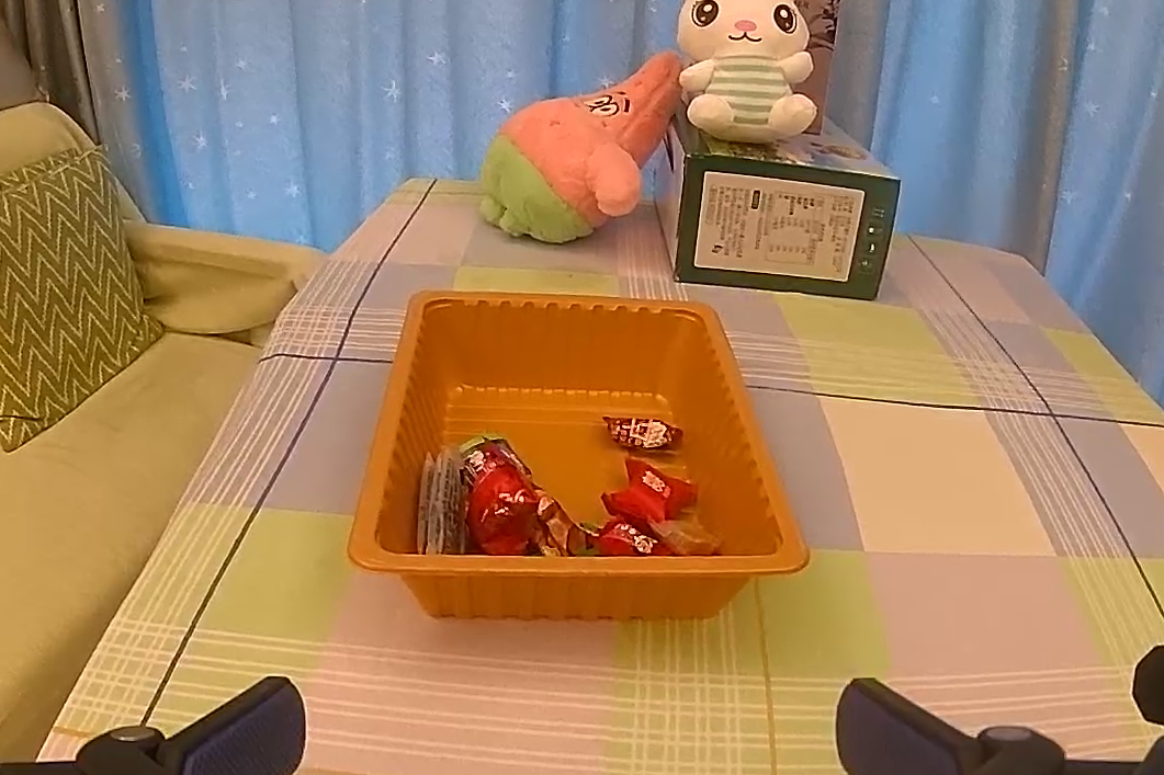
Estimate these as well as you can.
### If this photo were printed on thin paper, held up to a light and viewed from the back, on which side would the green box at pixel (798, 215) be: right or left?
Left

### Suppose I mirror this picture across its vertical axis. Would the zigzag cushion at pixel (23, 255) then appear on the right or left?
Right

